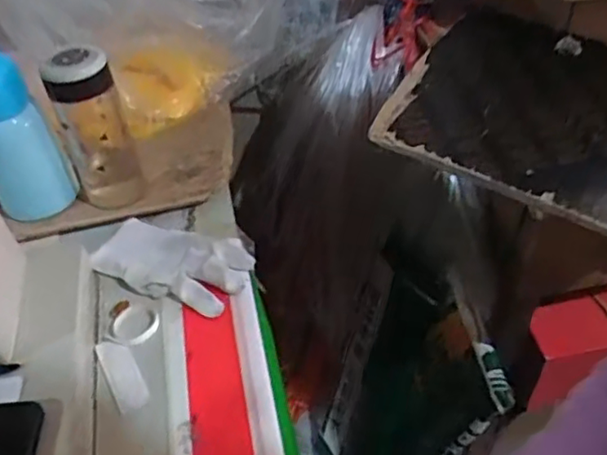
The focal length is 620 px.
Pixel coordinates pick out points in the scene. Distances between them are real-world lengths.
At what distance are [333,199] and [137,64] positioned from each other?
399mm

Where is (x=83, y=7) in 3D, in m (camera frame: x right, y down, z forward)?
(-0.305, -0.305, 0.864)

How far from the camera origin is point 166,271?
63.8 centimetres

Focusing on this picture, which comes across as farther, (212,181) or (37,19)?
(37,19)

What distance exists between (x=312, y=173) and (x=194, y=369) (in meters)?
0.568

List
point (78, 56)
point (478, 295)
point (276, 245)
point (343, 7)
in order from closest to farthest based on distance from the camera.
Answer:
point (78, 56)
point (478, 295)
point (343, 7)
point (276, 245)

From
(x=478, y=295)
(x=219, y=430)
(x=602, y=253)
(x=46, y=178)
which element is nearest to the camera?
(x=219, y=430)

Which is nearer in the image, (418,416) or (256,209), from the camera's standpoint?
(418,416)

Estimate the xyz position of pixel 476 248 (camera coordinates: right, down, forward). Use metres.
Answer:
(0.260, 0.031, 0.939)

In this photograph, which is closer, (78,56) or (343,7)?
(78,56)

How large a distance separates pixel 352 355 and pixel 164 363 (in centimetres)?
66.4

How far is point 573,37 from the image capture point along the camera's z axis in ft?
2.558

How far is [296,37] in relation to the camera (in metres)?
0.996

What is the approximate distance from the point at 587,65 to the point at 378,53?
0.898 feet

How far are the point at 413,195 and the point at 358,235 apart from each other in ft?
0.446

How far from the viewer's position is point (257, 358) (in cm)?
56.7

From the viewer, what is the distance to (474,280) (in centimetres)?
82.8

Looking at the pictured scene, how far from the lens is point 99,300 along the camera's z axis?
0.633m

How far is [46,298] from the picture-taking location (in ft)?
2.171

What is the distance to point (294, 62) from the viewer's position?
38.27 inches

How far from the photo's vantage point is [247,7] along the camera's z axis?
2.936ft

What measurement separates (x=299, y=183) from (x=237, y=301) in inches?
20.83

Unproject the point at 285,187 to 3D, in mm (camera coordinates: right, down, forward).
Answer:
(-33, -74, 1136)
